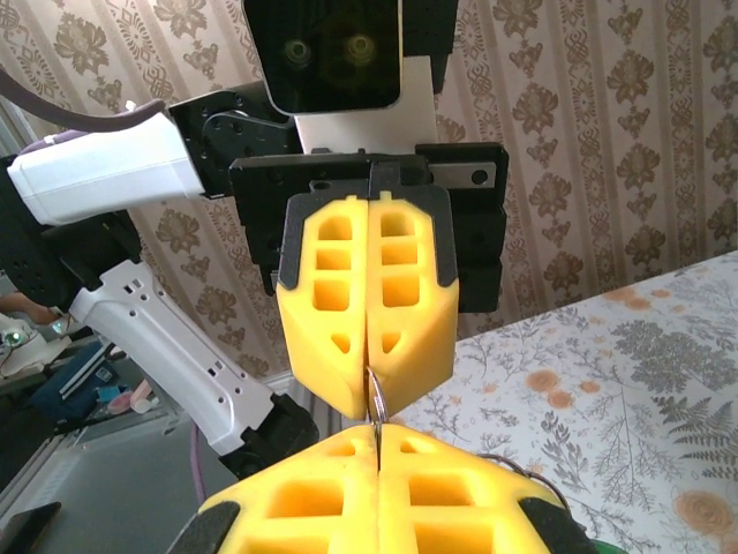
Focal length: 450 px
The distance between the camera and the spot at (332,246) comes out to 5.2 inches.
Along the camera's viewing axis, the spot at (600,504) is 16.0 inches out.
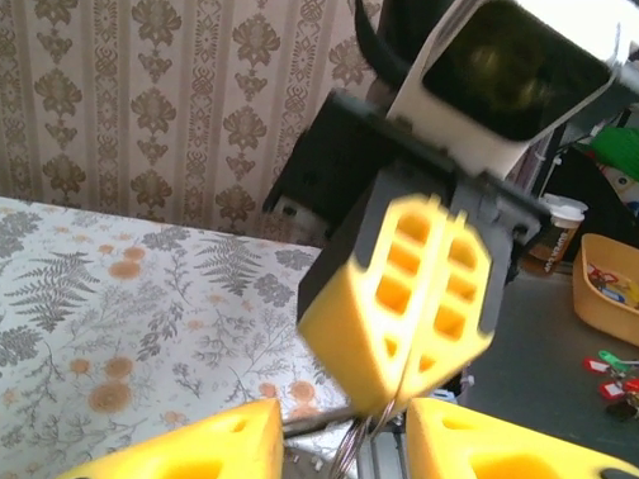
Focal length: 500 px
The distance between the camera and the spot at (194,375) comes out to 21.7 inches.
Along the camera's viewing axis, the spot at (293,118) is 30.3 inches out.
